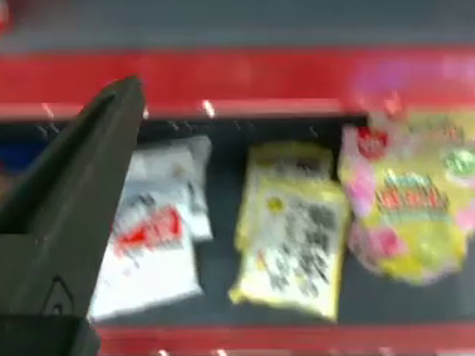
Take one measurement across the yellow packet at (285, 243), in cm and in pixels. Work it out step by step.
Real size ≈ 12.8 cm
Edge pixels: (250, 237), (342, 253)
Size in pixels = √((342 − 250)² + (253 − 237)²) = 93 px
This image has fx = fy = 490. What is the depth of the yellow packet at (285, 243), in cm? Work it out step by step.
Distance from the camera = focal length × real size / size in pixels = 490 × 12.8 / 93 = 67.4 cm
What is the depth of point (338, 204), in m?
0.72
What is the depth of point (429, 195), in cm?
58.1
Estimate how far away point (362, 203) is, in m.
0.60
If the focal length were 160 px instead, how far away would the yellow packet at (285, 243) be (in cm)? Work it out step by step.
Distance from the camera = focal length × real size / size in pixels = 160 × 12.8 / 93 = 22.0 cm
